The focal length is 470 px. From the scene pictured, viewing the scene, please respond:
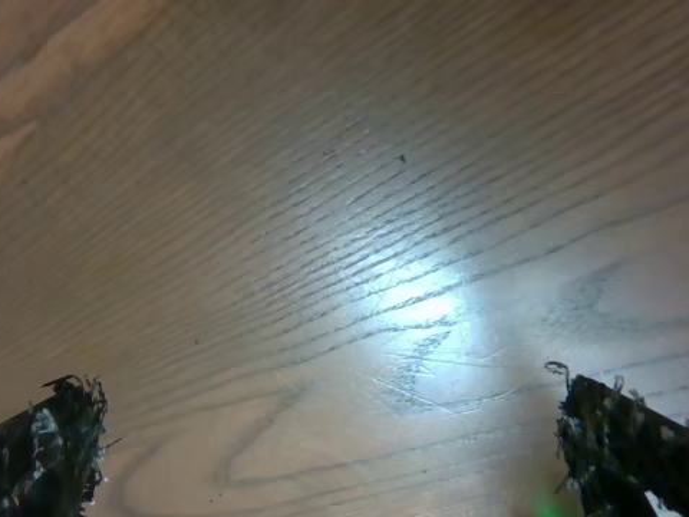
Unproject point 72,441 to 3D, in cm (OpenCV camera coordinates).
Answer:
(-5.1, 3.4, 8.4)

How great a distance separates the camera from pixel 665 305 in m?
0.204

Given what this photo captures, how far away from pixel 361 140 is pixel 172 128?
0.265 feet

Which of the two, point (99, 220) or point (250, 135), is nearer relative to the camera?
point (250, 135)

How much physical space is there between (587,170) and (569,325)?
7.2cm

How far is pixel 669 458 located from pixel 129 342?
250 mm

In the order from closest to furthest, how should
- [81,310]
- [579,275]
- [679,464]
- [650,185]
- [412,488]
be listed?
[679,464] → [650,185] → [579,275] → [81,310] → [412,488]

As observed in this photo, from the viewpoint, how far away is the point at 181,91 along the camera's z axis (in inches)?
7.37

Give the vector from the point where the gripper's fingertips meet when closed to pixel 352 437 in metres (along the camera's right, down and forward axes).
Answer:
(0.010, 0.067, 0.170)

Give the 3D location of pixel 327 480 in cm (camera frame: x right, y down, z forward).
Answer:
(-1.0, 13.6, 28.5)

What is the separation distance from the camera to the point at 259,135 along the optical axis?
19.2cm

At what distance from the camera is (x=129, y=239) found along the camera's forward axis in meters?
0.223

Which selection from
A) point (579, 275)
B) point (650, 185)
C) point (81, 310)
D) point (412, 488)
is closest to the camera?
point (650, 185)

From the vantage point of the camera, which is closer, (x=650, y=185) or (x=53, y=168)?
(x=650, y=185)

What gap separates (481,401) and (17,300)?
0.258m

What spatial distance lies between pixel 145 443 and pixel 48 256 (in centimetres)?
13.6

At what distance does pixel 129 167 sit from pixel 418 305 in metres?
0.147

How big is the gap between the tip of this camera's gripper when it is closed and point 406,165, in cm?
12.4

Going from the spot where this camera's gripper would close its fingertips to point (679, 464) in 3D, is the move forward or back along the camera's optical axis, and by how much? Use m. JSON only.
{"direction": "back", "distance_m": 0.027}

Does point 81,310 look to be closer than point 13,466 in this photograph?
No

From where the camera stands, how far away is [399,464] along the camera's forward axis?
0.887ft

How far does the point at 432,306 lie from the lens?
219mm

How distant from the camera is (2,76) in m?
0.193

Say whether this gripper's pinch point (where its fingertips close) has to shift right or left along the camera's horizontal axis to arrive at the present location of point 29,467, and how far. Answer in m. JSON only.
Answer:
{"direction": "left", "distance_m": 0.045}

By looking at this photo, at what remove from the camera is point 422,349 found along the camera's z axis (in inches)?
9.11

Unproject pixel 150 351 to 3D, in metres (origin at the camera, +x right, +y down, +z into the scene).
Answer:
(-0.109, 0.052, 0.256)

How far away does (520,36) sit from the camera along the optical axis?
165 millimetres
